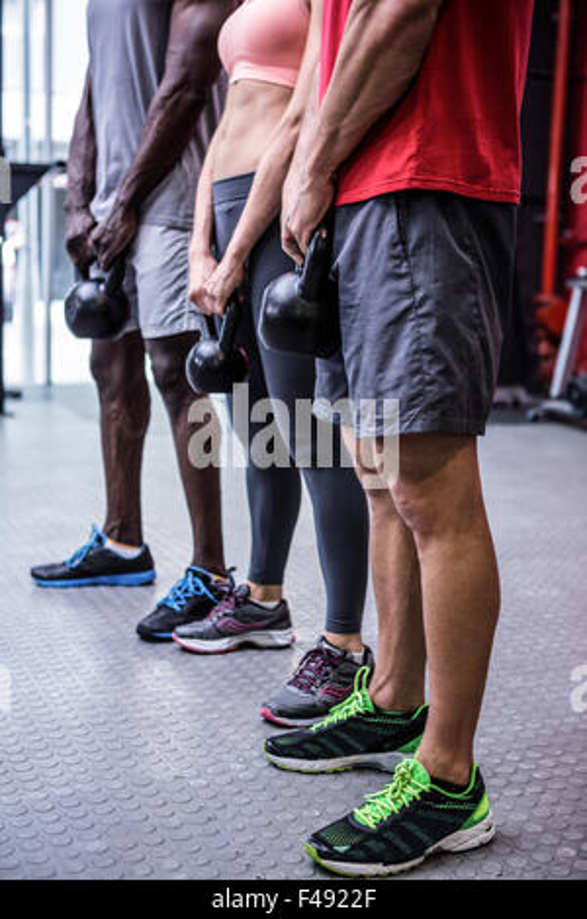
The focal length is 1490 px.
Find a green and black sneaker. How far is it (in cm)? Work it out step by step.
Pixel: (406, 826)
Endpoints: (310, 855), (488, 798)
Span in pixels = √((488 − 310)² + (855 − 798)²) = 187 px
Real span ≈ 26.6 cm
Depth = focal length × real span ÷ span in pixels = 1490 × 26.6 ÷ 187 = 211.9 cm
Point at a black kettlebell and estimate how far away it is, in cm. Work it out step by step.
Pixel: (304, 306)
Endpoints: (292, 352), (323, 225)
Span in pixels = √((323 − 292)² + (352 − 225)²) = 131 px
Real span ≈ 19.1 cm
Depth = focal length × real span ÷ span in pixels = 1490 × 19.1 ÷ 131 = 217.2 cm
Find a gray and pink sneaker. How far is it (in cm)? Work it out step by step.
Pixel: (237, 626)
Endpoints: (173, 636), (290, 616)
Span in pixels = √((290 − 173)² + (636 − 616)²) = 119 px
Real span ≈ 23.3 cm
Depth = focal length × real span ÷ span in pixels = 1490 × 23.3 ÷ 119 = 291.7 cm
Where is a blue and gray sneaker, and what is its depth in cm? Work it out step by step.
Pixel: (98, 568)
Endpoints: (32, 571), (153, 564)
Span in pixels = √((153 − 32)² + (571 − 564)²) = 121 px
Real span ≈ 27.2 cm
Depth = focal length × real span ÷ span in pixels = 1490 × 27.2 ÷ 121 = 334.9 cm
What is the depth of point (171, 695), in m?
2.679
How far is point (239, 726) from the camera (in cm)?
255.2
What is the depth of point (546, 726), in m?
2.561
